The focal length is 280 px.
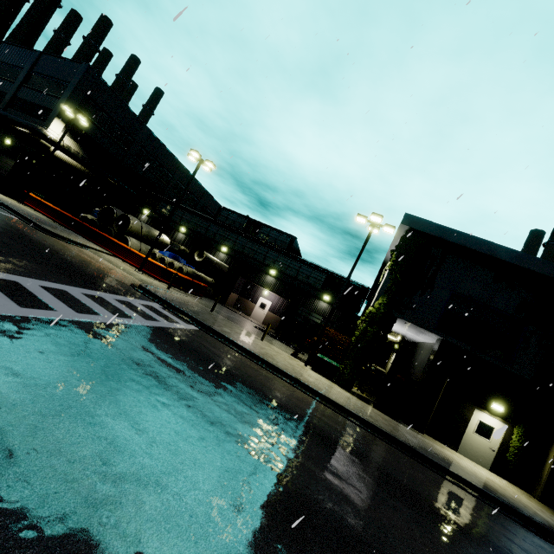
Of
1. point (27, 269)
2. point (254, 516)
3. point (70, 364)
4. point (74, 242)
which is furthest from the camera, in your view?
point (74, 242)

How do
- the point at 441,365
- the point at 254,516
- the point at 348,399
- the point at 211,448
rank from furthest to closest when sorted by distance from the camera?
the point at 441,365 → the point at 348,399 → the point at 211,448 → the point at 254,516

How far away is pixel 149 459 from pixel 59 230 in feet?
73.1

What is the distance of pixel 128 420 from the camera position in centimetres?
447

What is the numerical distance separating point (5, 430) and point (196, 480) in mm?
2408

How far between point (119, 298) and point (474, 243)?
698 inches

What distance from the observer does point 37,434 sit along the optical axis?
339 centimetres

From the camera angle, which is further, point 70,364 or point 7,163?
point 7,163

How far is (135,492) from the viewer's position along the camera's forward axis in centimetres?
329

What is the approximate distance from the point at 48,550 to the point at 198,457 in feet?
7.45

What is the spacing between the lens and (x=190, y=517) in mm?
3346

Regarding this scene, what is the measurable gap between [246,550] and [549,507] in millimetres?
16988

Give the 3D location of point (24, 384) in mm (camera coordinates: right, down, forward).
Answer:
(-3726, 1591, 4090)

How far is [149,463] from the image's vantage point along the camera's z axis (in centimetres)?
383

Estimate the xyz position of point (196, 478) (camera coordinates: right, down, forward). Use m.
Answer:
(-1.16, 2.91, 4.00)

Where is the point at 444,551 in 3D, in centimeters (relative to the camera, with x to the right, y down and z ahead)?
(323, 530, 534)

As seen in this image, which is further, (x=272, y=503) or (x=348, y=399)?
(x=348, y=399)

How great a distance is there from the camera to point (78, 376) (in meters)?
4.94

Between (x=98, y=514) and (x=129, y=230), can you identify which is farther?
(x=129, y=230)

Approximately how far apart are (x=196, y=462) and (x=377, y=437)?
8637 millimetres

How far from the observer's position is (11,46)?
31.8 metres

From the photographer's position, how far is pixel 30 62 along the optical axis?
29750mm

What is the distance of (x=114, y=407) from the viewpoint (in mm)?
4613
